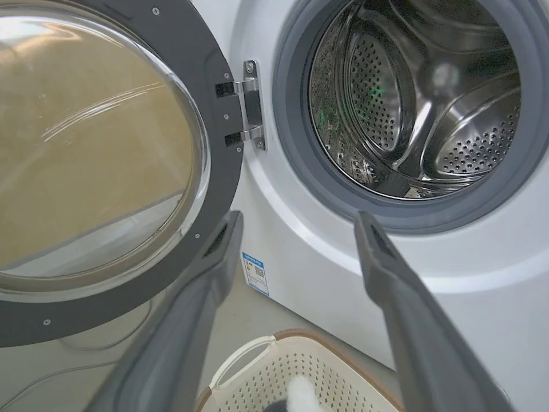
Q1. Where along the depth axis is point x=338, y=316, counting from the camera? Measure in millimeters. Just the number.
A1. 532

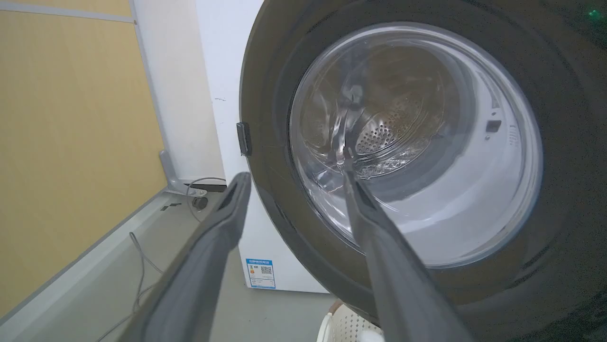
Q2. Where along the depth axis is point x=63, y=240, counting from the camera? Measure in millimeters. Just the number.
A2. 671

